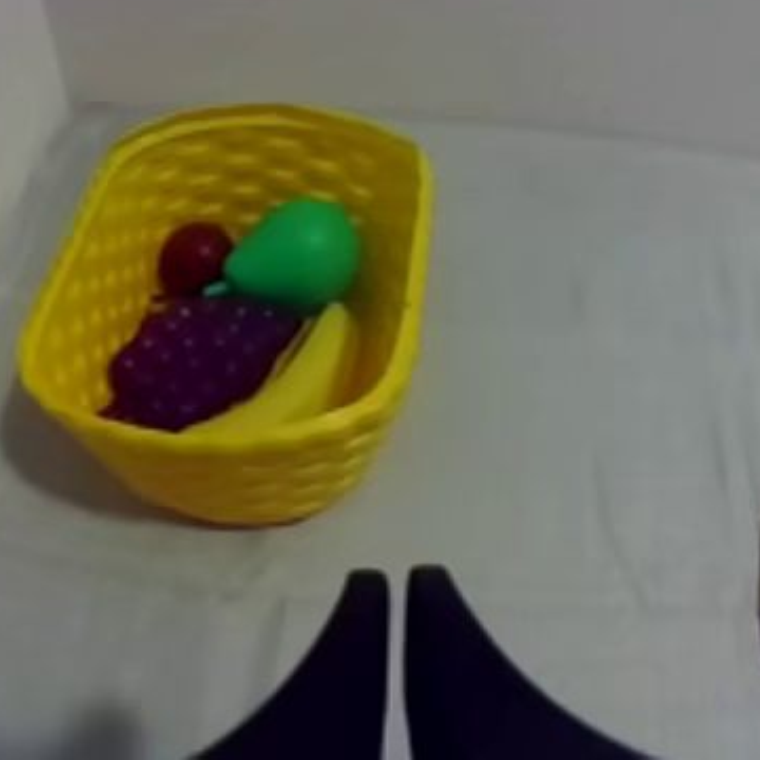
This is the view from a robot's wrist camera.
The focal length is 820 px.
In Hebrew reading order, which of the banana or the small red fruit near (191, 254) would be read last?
The small red fruit.
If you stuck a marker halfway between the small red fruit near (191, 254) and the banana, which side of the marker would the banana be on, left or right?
Right.
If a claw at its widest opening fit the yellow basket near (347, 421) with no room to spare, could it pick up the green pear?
Yes.
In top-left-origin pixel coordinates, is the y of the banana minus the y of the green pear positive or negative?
Positive.
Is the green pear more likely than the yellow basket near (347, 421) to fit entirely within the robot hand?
Yes.
